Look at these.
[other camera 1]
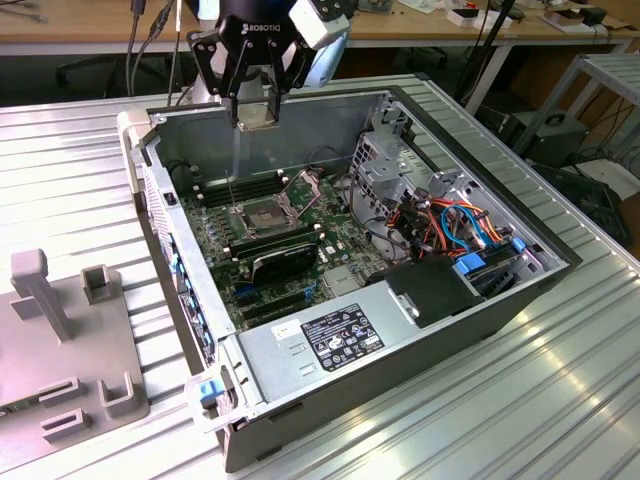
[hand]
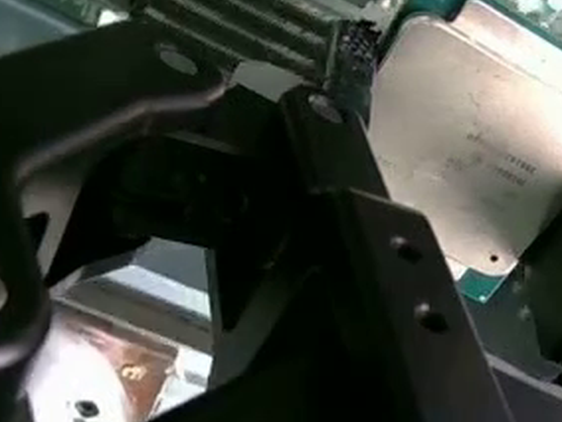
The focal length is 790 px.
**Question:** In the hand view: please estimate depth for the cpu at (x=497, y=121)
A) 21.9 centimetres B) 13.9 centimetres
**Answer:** B) 13.9 centimetres

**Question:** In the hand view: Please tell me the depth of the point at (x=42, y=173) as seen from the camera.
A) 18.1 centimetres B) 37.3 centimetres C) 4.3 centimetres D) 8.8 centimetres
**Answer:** D) 8.8 centimetres

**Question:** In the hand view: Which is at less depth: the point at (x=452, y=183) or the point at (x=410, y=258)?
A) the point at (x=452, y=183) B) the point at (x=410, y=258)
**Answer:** B) the point at (x=410, y=258)

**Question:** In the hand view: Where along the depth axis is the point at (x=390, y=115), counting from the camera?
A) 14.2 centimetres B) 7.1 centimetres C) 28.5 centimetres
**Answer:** A) 14.2 centimetres

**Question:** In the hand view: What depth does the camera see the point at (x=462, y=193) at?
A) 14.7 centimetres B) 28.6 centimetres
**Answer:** A) 14.7 centimetres

